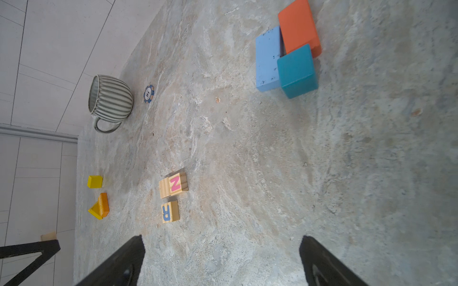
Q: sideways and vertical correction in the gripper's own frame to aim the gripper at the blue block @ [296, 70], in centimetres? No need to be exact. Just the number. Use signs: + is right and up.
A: (7, 9)
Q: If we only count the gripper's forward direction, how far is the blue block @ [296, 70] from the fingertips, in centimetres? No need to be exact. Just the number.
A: 10
